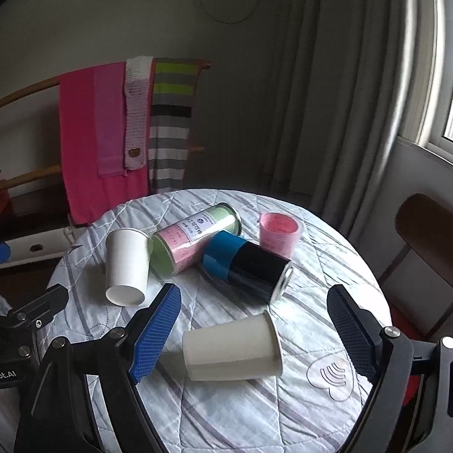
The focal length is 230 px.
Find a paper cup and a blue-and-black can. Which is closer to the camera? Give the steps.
Paper cup: at (243, 348), depth ≈ 17.9 cm
Blue-and-black can: at (253, 269), depth ≈ 28.0 cm
Comparison: 17.9 < 28.0
Closer to the camera: paper cup
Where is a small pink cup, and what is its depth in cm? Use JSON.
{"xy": [280, 231], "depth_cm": 34.9}
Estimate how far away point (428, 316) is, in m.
0.596
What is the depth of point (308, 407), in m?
0.178
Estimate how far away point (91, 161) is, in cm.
85.7
